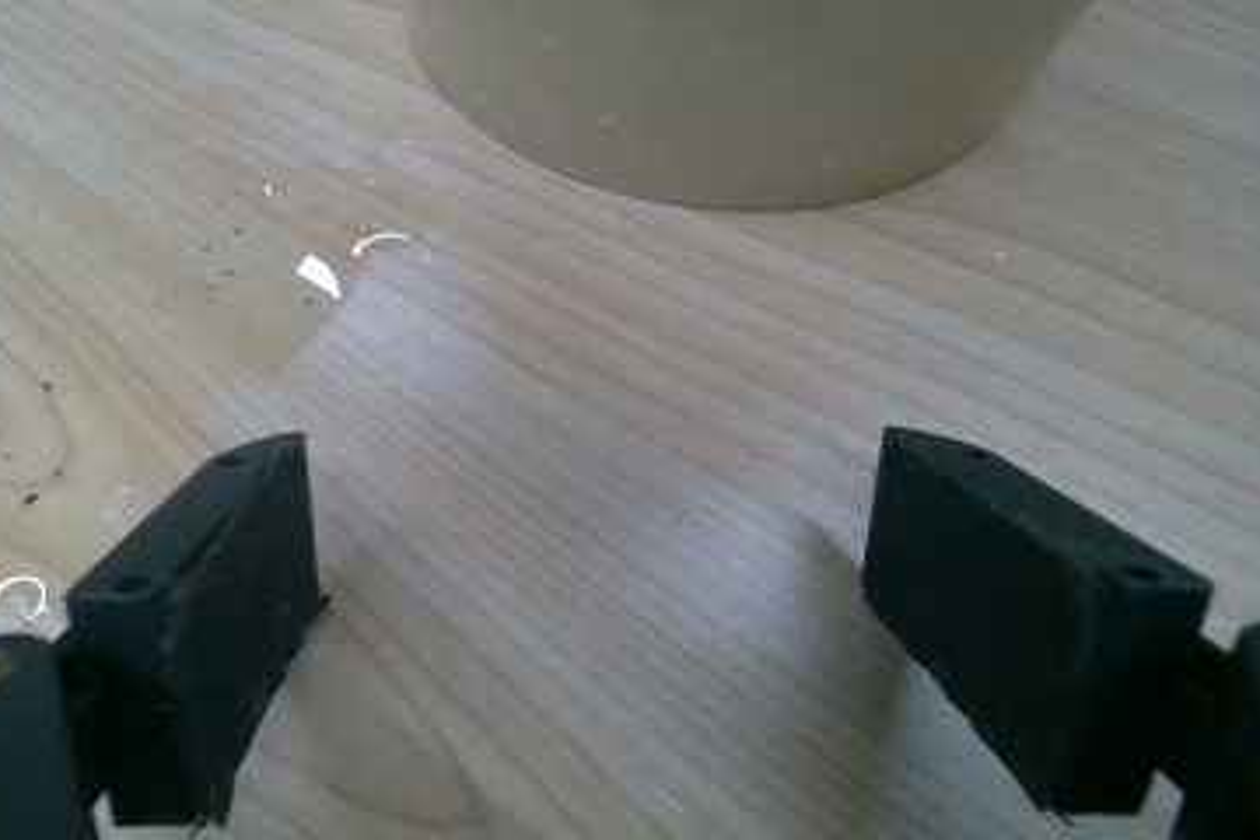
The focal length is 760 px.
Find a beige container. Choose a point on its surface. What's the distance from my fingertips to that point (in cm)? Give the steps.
Where the fingertips would meet: pixel (587, 464), depth ~ 11.2 cm
Beige container: pixel (705, 103), depth ~ 11.8 cm
Forward = object depth - fingertip depth = 11.8 - 11.2 = 0.6 cm
Right of the fingertips ~ 1.9 cm
Down from the fingertips ~ -5.6 cm
Straight-line distance = sqrt(forward**2 + right**2 + down**2) = sqrt(0.6**2 + 1.9**2 + (-5.6)**2) = 5.9 cm
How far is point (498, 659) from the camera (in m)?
0.099
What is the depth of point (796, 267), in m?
0.131
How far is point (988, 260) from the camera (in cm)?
13.2
